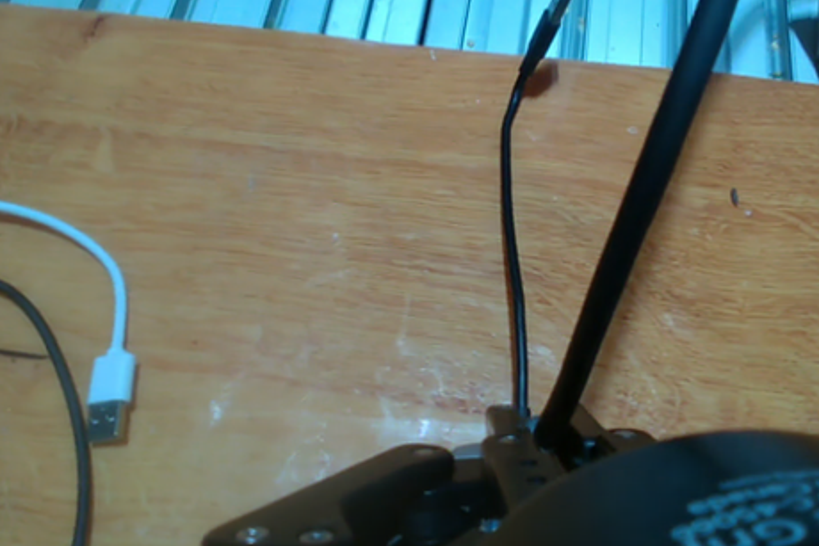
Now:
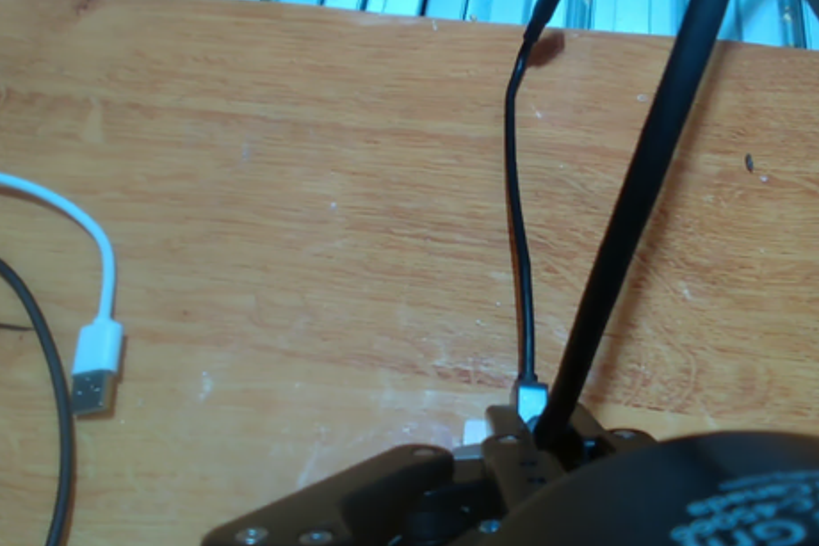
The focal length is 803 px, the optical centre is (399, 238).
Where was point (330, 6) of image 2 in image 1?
[332, 34]
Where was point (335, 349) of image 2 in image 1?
[338, 378]
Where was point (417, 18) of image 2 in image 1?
[416, 48]
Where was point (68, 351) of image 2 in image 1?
[83, 379]
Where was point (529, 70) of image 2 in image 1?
[524, 101]
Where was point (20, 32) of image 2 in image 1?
[29, 59]
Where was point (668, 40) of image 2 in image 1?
[659, 71]
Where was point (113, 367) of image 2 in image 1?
[126, 396]
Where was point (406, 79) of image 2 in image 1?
[406, 109]
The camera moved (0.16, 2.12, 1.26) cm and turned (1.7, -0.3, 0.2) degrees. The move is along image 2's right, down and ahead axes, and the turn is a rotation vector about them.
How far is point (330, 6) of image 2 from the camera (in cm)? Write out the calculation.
Same point in image 1: (332, 34)
Lens distortion: small
Without the rotation = (332, 34) rotated by (-1.7, 0.3, -0.2) degrees = (336, 59)
Disparity in y = 59 - 6 = 53 px
Pixels from centre = 59 - 238 = -179 px
Depth = (focal length · move down - pixels from centre · move ahead) / disparity = (803 · 2.12 - (-179) · 1.26) / 53 = (1702.36 - (-225.54)) / 53 = 1927.9 / 53 = 36.4 cm
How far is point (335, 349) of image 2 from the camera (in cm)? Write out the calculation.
Same point in image 1: (338, 378)
Lens distortion: small
Without the rotation = (338, 378) rotated by (-1.7, 0.3, -0.2) degrees = (342, 403)
Disparity in y = 403 - 349 = 54 px
Pixels from centre = 403 - 238 = 165 px
Depth = (focal length · move down - pixels from centre · move ahead) / disparity = (803 · 2.12 - 165 · 1.26) / 54 = (1702.36 - 207.9) / 54 = 1494.46 / 54 = 27.7 cm
